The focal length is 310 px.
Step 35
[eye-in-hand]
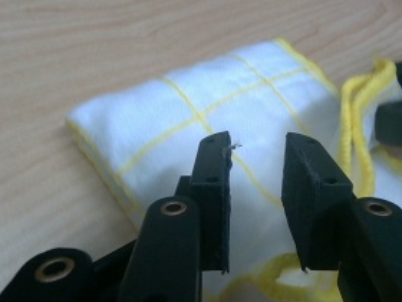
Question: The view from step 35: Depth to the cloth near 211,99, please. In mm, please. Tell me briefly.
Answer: 144 mm or so.

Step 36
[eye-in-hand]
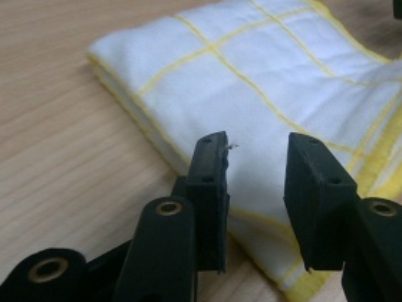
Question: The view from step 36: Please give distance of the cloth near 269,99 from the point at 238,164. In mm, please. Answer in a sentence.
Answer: It's about 34 mm.

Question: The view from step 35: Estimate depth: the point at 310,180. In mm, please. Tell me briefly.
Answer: About 75 mm from the camera.

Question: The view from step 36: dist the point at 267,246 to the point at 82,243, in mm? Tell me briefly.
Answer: About 66 mm apart.

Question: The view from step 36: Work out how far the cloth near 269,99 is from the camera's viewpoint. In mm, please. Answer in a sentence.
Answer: Its depth is about 135 mm.

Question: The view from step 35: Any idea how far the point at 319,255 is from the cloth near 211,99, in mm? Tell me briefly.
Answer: approx 88 mm

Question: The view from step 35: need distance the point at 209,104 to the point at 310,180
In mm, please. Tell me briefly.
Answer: Close to 77 mm.

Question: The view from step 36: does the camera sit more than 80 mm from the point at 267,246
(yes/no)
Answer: Yes

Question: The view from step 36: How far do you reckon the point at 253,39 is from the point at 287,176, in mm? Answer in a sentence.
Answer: It's about 86 mm.

